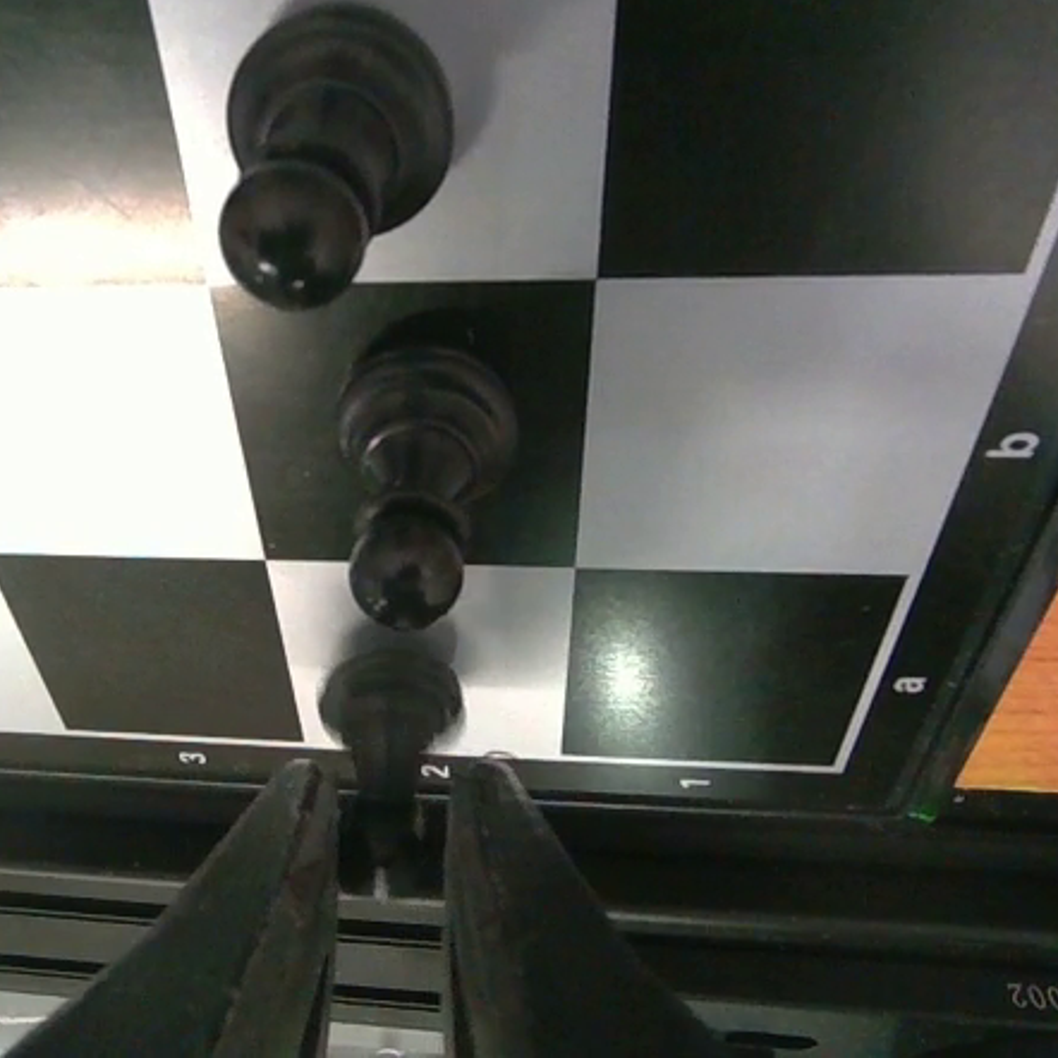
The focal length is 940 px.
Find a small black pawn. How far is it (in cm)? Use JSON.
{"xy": [338, 118], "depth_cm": 5.7}
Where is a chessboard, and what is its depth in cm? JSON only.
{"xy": [786, 226], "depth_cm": 6.9}
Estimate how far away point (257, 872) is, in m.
0.069
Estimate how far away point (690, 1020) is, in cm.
5.2
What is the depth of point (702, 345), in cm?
7.6
